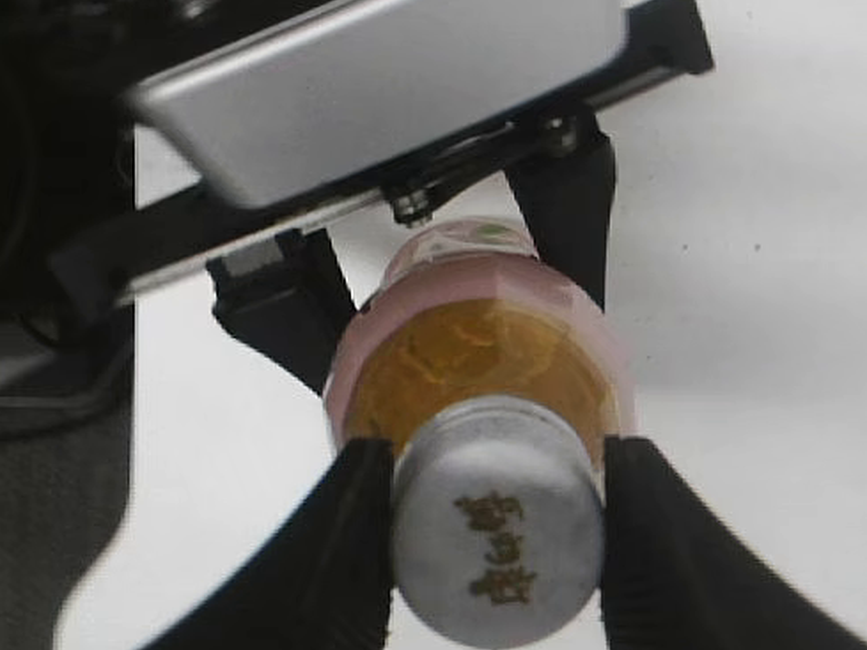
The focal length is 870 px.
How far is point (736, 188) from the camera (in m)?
0.338
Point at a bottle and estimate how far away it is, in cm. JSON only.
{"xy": [479, 363], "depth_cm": 14.0}
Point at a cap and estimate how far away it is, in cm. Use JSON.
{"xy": [499, 514], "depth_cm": 10.7}
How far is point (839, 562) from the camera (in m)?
0.364
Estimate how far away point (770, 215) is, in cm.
34.1
